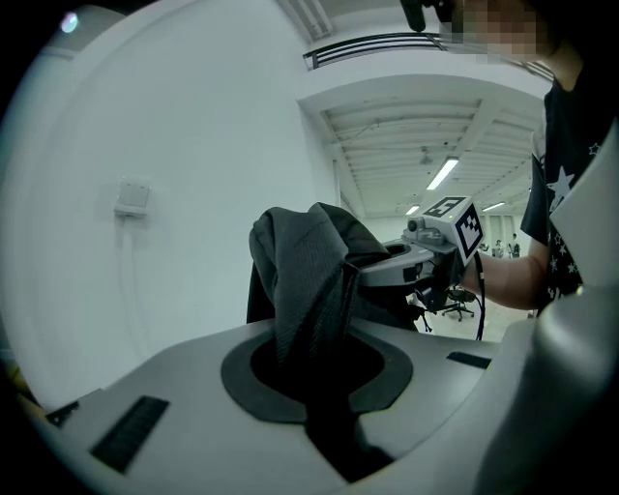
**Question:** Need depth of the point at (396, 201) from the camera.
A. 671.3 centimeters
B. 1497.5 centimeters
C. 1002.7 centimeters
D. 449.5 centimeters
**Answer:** D. 449.5 centimeters

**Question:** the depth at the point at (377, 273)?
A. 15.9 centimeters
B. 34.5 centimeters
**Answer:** A. 15.9 centimeters

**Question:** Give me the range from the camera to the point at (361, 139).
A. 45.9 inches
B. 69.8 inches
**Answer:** B. 69.8 inches

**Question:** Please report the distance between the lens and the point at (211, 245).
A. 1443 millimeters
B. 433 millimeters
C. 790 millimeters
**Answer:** B. 433 millimeters

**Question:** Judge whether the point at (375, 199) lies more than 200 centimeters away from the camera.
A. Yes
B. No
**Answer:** A. Yes

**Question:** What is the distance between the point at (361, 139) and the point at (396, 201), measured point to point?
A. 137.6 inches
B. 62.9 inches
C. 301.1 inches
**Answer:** A. 137.6 inches

